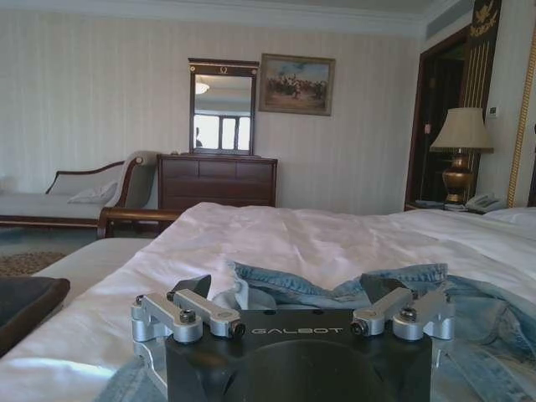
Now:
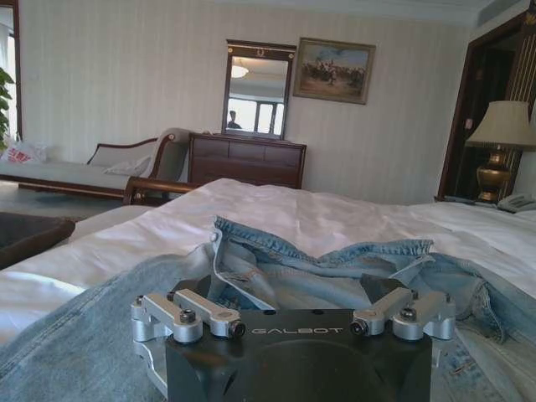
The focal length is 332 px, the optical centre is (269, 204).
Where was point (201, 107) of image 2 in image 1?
[166, 127]
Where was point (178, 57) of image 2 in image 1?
[139, 77]
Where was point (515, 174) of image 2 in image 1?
[476, 175]
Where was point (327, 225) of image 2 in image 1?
[325, 248]
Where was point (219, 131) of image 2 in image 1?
[186, 150]
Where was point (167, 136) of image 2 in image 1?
[135, 160]
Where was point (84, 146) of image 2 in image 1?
[40, 174]
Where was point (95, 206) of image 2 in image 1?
[60, 238]
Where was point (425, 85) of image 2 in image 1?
[384, 95]
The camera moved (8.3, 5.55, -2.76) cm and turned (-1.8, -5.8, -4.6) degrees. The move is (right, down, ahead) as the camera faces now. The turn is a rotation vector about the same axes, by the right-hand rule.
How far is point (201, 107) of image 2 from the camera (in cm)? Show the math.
Same point in image 1: (166, 127)
Lens distortion: small
With the camera's turn undone = (166, 127) rotated by (1.8, 5.8, 4.6) degrees = (208, 111)
Parallax in x = 208 − 201 = 7 px, too small to triangulate
Depth by eye ≈ 372.8 cm
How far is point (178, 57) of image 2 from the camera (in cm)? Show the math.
Same point in image 1: (139, 77)
Lens distortion: small
With the camera's turn undone = (139, 77) rotated by (1.8, 5.8, 4.6) degrees = (186, 61)
Parallax in x = 186 − 178 = 8 px, too small to triangulate
Depth by eye ≈ 364.5 cm
